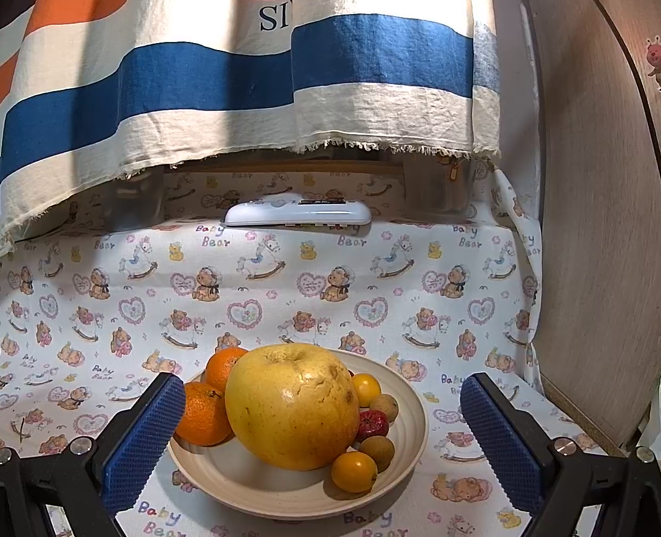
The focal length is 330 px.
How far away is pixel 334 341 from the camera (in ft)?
1.14

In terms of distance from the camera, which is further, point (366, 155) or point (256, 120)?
point (366, 155)

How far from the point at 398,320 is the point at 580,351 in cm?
20.3

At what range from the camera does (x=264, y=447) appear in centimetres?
17.4

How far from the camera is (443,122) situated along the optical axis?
24.4 cm

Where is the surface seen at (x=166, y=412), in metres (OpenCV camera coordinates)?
(-0.049, 0.043, 0.084)

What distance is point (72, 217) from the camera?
0.39 meters

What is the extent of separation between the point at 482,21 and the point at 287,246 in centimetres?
28.7

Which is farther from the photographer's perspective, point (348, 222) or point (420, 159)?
point (420, 159)

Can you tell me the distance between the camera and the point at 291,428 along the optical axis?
170 millimetres

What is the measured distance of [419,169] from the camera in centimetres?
34.7

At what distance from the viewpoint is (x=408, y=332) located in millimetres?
348

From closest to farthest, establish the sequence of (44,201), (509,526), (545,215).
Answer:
1. (509,526)
2. (44,201)
3. (545,215)

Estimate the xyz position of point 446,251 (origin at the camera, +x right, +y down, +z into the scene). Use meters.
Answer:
(0.124, -0.019, 0.337)

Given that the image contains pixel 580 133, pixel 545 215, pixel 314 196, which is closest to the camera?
pixel 580 133

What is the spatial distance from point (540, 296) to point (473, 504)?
8.98 inches

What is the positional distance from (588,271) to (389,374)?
8.73 inches

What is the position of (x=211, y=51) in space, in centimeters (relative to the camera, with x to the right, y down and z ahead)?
(-11.2, -20.9, 25.2)

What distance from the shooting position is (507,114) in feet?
1.08

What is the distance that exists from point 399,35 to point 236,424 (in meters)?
0.31

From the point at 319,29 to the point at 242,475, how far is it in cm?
34.6

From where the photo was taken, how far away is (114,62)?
217 millimetres
